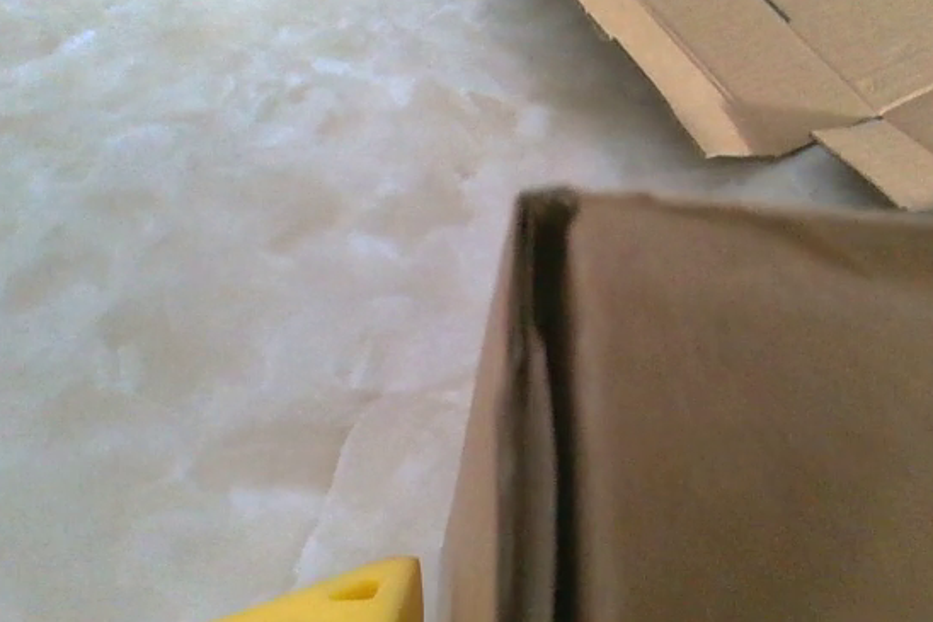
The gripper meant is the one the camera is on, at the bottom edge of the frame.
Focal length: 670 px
- Is the fingertip distance to the cardboard @ column 743, row 529 shorter than 17 cm? Yes or no?
- Yes
